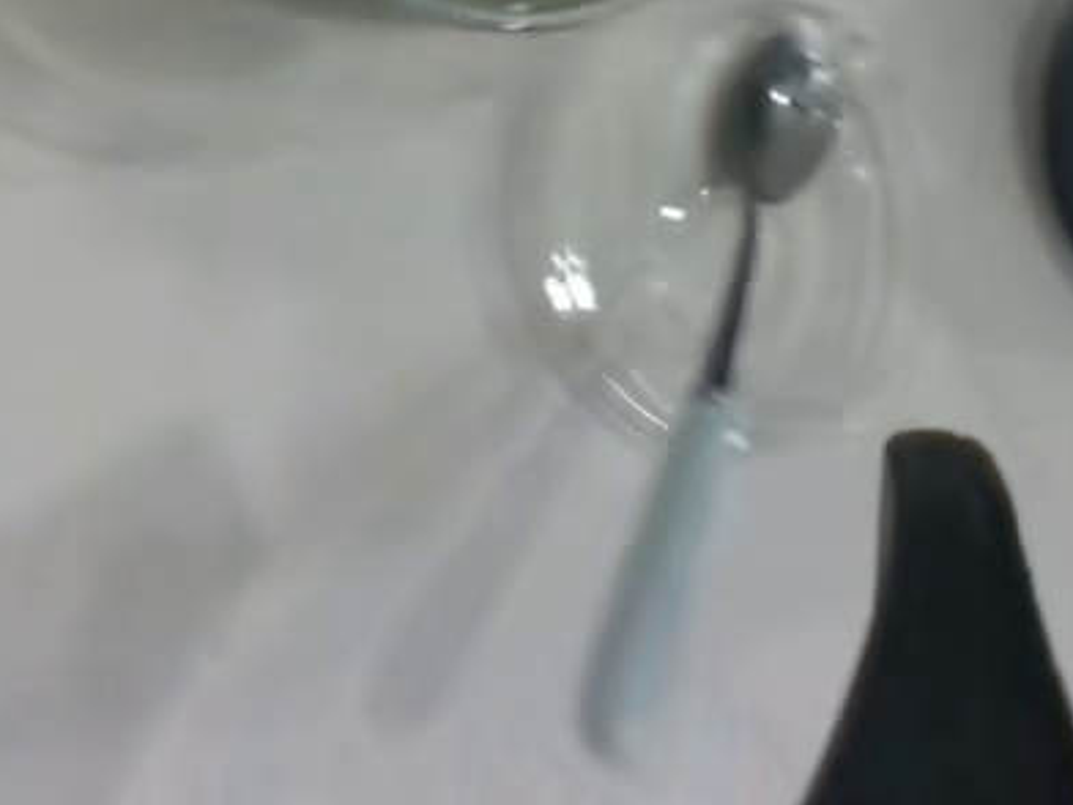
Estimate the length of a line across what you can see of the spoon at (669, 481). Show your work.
Physical size ≈ 13.8 cm
Edge pixels: (591, 747), (800, 40)
Size in the image = √((800 − 591)² + (747 − 40)²) = 737 px
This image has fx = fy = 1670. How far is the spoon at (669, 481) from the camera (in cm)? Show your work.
Distance = focal length × physical size / size in the image = 1670 × 13.8 / 737 = 31.3 cm
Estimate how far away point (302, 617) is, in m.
0.246
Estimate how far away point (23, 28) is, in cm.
22.9
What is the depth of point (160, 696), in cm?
23.1
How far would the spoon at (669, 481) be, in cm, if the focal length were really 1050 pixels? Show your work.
Distance = focal length × physical size / size in the image = 1050 × 13.8 / 737 = 19.7 cm
